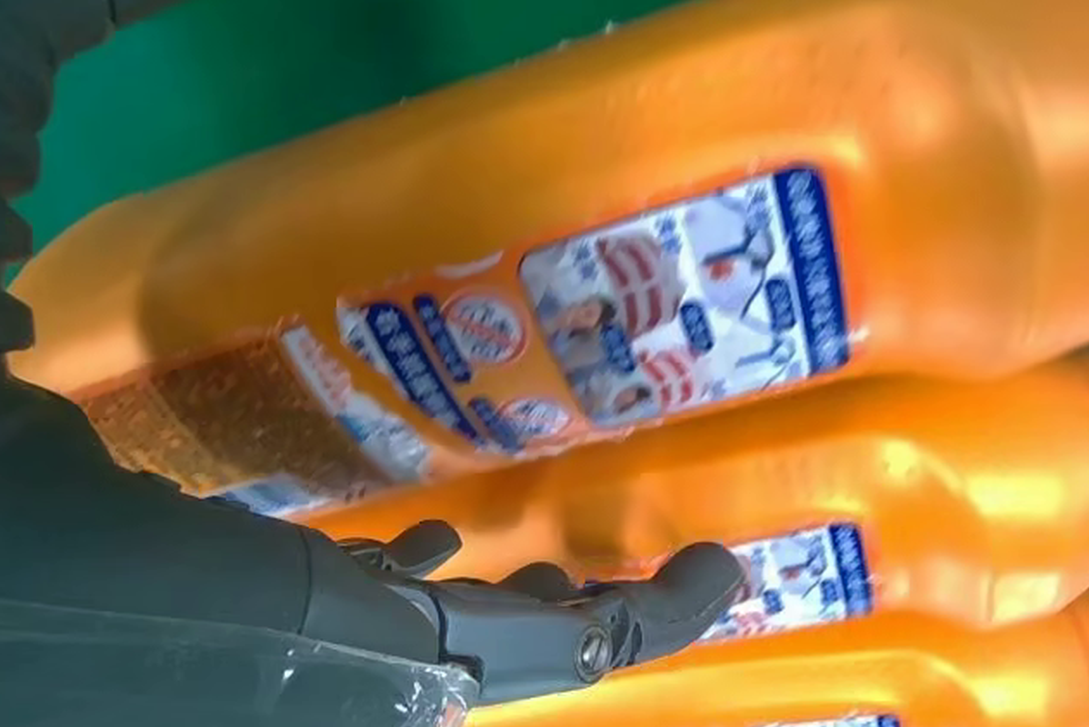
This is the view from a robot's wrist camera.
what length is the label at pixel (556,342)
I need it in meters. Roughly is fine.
0.08 meters.
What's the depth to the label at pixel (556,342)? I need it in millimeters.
137 millimeters.
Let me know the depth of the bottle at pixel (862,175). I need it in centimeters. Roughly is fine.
12 centimeters.
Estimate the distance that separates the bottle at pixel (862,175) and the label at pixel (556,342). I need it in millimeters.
58 millimeters.
